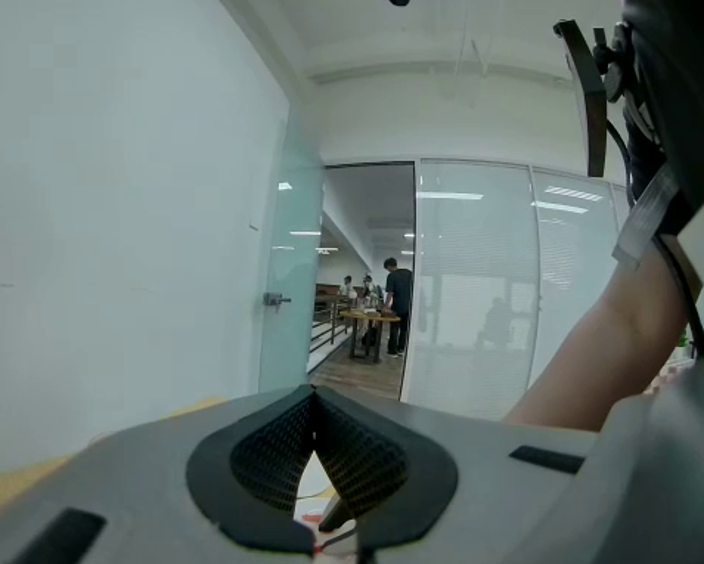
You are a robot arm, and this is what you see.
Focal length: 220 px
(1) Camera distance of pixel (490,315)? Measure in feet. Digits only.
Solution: 5.8
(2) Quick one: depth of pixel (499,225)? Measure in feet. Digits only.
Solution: 5.9
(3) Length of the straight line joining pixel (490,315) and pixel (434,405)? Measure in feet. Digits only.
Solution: 3.0
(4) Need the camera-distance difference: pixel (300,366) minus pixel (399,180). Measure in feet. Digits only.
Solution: -2.5
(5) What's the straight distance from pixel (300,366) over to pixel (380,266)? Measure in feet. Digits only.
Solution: 7.8
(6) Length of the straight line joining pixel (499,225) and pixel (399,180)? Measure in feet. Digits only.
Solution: 4.2
